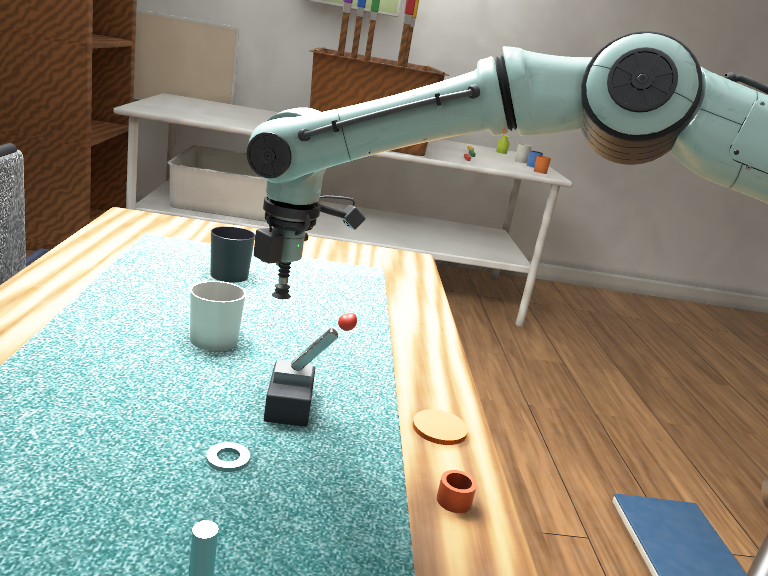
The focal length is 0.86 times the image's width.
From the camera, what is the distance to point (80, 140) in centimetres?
311.7

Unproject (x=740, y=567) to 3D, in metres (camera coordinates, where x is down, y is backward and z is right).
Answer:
(0.798, -1.895, 1.018)

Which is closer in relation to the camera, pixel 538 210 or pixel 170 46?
pixel 170 46

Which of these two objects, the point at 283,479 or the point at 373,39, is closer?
the point at 283,479

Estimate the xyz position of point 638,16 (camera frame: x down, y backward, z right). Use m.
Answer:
(-1.551, -3.793, 1.454)

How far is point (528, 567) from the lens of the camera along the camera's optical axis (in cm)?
73.0

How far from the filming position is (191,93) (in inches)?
148.38

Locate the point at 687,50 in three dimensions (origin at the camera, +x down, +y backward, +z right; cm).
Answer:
(-21.1, -59.0, 27.0)

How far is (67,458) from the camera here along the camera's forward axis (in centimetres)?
75.8

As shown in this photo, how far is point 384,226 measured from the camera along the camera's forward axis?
3.61 metres

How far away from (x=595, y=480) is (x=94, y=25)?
10.790 feet

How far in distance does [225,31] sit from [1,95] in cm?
120.0

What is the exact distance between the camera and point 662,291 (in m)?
4.33

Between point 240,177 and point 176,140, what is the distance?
0.97 m

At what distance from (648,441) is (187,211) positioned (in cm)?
231.4

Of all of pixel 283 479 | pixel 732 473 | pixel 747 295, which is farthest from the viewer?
pixel 747 295

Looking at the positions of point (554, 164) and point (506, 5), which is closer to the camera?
point (506, 5)

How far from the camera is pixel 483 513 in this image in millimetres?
803

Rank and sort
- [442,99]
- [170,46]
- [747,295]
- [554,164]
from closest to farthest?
[442,99] → [170,46] → [554,164] → [747,295]

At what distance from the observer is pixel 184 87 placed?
3.76m

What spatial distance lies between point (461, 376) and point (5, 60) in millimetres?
2855

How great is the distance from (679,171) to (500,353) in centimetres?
195.0

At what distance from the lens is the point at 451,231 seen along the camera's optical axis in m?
3.75
